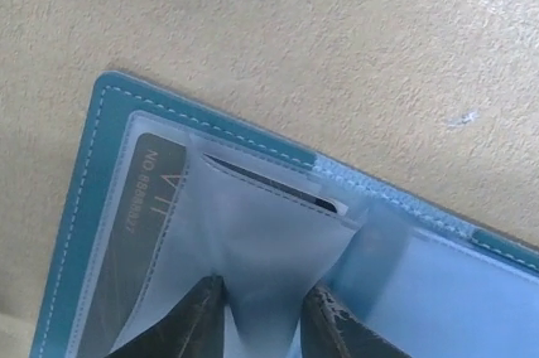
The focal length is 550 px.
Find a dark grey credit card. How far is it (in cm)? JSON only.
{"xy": [158, 163], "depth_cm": 14.6}
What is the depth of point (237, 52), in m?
0.13
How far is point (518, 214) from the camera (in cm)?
13.5
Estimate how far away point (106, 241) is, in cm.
15.8
